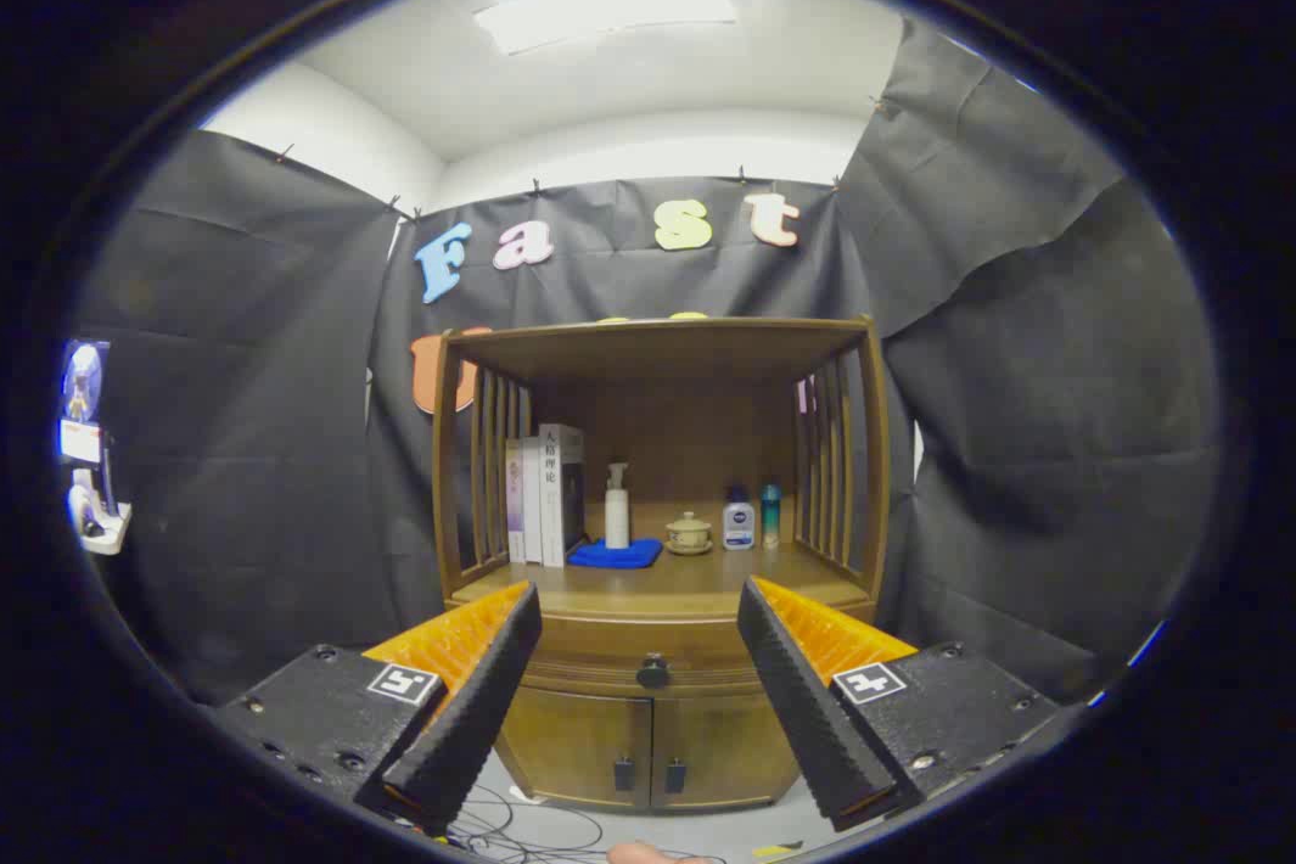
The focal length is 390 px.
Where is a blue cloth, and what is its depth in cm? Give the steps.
Position in the image: (594, 555)
Edge pixels: (573, 553), (660, 553)
Size in the image = 660 - 573 = 87 px
Real size: about 15.1 cm
Depth = focal length * real size / size in the image = 390 * 15.1 / 87 = 67.7 cm
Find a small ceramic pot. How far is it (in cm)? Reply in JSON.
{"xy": [686, 531], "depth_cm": 68.7}
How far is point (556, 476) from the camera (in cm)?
63.2
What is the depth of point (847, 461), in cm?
51.3
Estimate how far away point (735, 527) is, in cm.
72.1
